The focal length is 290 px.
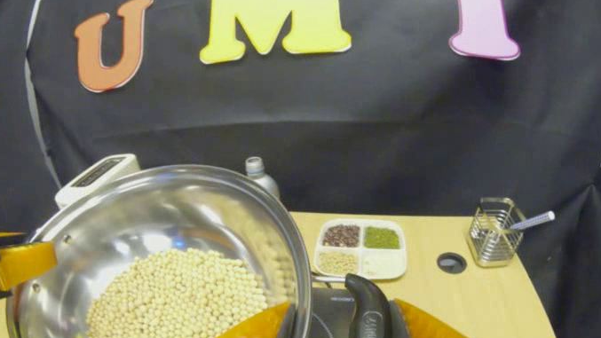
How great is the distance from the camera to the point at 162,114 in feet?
2.269

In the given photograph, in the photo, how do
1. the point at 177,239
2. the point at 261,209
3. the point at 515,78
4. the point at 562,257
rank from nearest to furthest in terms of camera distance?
the point at 261,209, the point at 177,239, the point at 515,78, the point at 562,257

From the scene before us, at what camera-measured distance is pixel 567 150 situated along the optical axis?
1.598ft

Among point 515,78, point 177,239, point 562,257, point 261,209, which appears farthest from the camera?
point 562,257

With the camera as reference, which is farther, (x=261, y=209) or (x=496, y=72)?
(x=496, y=72)

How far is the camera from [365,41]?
0.562 m

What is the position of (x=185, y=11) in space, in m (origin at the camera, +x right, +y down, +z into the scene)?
(-0.310, -0.464, 0.580)

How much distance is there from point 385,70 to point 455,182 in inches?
13.92

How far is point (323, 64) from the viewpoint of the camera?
606mm

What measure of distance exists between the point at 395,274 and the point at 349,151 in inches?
14.20

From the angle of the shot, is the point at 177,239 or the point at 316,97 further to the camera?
the point at 316,97

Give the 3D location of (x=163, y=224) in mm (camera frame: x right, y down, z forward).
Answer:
(-133, 56, 246)

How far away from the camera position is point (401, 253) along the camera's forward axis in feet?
1.469

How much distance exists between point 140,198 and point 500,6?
0.765m

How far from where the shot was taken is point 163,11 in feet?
1.870

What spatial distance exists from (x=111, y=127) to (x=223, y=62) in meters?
0.392

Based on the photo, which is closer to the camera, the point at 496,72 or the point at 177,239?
the point at 177,239

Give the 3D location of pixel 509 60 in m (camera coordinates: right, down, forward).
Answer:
(0.454, -0.297, 0.471)

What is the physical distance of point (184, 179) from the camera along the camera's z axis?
0.249 m

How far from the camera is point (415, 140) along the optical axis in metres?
0.623

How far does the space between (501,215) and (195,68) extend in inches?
30.13

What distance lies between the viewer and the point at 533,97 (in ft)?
1.586

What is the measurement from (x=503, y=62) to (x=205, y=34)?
708mm
